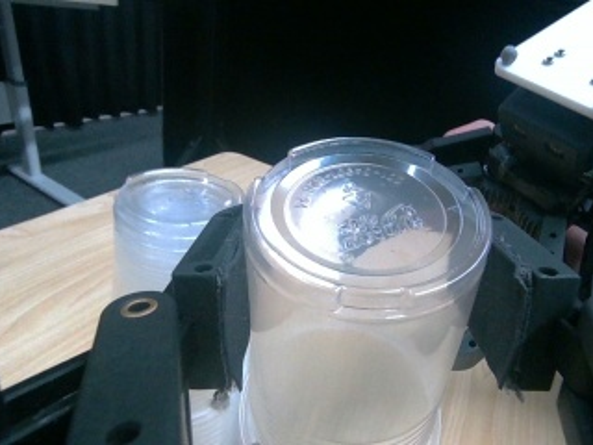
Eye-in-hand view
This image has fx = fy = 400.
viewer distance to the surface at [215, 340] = 7.9 centimeters
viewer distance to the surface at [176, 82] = 152.9 centimeters
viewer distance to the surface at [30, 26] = 183.3 centimeters
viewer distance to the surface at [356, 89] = 112.2 centimeters
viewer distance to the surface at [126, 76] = 235.2 centimeters
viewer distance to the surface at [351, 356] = 7.8 centimeters
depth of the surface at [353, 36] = 107.9 centimeters
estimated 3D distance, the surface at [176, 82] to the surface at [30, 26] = 85.7 centimeters
